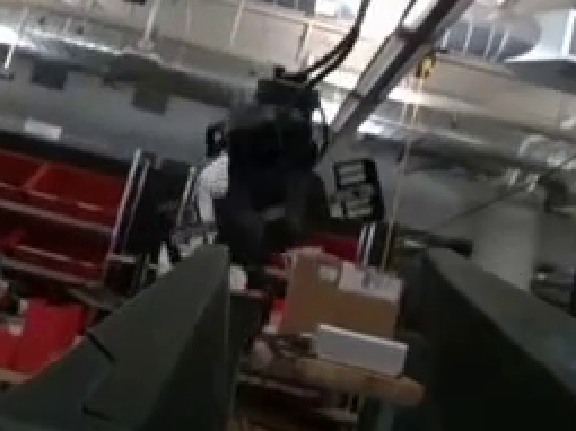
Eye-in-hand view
Q1. From where this photo was taken, how far away is the spot at pixel x=482, y=222?
A1. 4.95 m

Q2. I'd like the distance from the camera to the spot at pixel x=258, y=152.
A2. 0.59 m

Q3. Verify: the spot at pixel x=138, y=256 has smaller depth from the camera than the spot at pixel x=120, y=102. Yes or no?
A3. yes

Q4. If you stretched a string from the spot at pixel x=75, y=210 straight to the spot at pixel x=258, y=152, how long would it be?
A4. 3.33 m

Q5. Work out how far the spot at pixel x=5, y=34 is from the camera's viewpoint.
A5. 4.66 m

Q6. In this picture, how far from the camera is the spot at pixel x=75, y=210?
A6. 3.74 m

Q7. Please report the distance between the lens and the spot at pixel x=116, y=199.
A7. 3.83 m

